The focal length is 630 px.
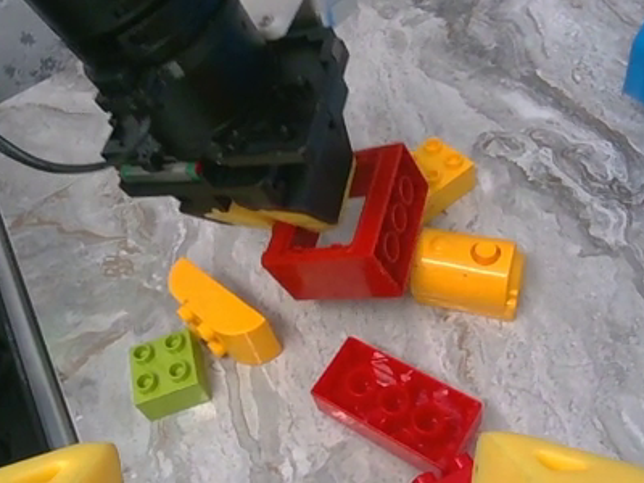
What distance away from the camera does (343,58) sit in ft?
0.789

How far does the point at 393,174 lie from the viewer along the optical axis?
0.275 metres

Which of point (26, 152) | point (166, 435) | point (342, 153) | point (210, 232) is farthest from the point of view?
point (26, 152)

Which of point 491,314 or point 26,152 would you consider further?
point 26,152

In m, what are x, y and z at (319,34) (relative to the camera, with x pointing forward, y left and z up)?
(0.234, 0.001, 0.077)

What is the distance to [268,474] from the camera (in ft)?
0.899

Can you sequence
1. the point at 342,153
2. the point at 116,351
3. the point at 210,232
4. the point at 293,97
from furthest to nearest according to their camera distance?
the point at 210,232, the point at 116,351, the point at 342,153, the point at 293,97

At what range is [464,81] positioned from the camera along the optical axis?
407 millimetres

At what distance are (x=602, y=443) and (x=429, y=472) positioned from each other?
0.071 meters

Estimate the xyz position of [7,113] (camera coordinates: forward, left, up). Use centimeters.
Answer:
(49.0, 25.4, 10.3)

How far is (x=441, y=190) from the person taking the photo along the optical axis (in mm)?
333

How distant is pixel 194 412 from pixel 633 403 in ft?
0.632

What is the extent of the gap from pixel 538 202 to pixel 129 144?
0.212 m

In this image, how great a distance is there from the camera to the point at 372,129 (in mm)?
396

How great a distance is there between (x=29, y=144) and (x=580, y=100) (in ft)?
1.249

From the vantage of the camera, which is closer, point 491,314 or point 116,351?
point 491,314

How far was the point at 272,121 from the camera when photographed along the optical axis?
22.3cm

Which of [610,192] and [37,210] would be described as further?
[37,210]

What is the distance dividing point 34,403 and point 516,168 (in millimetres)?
287

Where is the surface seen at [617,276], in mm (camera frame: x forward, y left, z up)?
(301, -138, -16)

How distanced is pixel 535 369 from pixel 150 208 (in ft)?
0.794

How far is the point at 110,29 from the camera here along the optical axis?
183mm

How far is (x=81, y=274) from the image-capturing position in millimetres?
367
